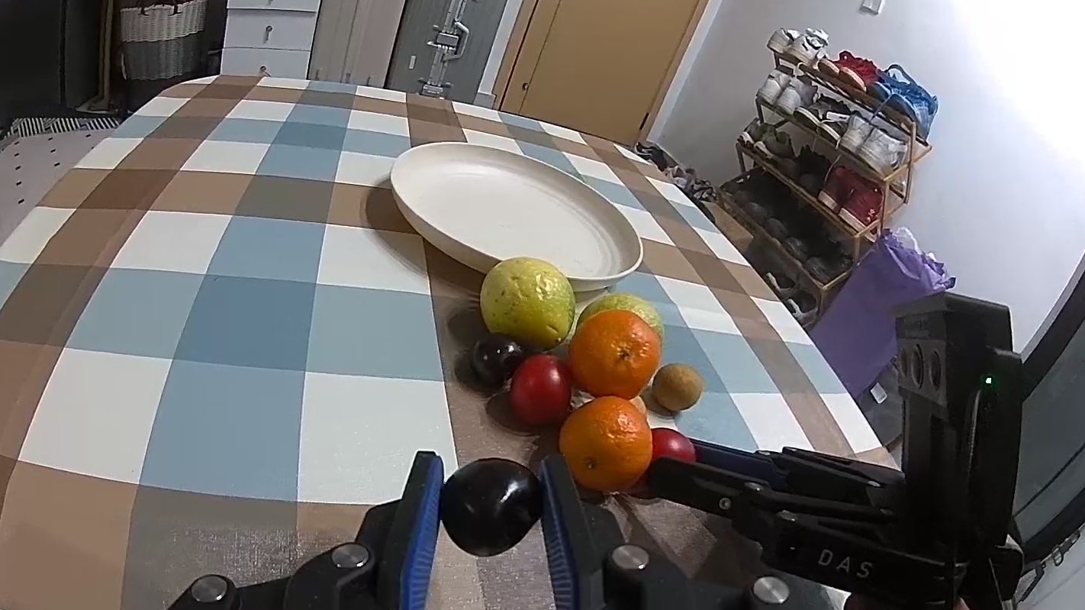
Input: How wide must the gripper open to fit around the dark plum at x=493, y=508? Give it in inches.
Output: 1.1 inches
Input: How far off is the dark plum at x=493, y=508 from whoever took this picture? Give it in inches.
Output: 4.3 inches
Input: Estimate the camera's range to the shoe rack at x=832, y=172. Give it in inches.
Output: 47.3 inches
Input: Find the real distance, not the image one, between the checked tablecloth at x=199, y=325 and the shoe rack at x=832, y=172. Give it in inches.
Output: 68.7 inches
